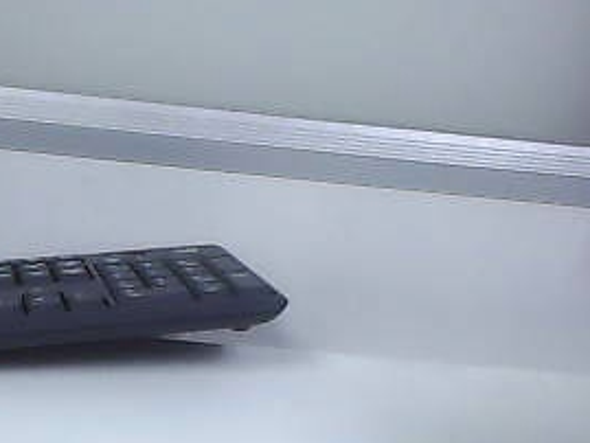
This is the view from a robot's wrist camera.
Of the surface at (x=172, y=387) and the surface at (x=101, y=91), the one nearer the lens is the surface at (x=172, y=387).
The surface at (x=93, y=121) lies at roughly 0.577 m from the camera.
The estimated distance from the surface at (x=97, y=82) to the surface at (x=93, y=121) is 0.031 m.
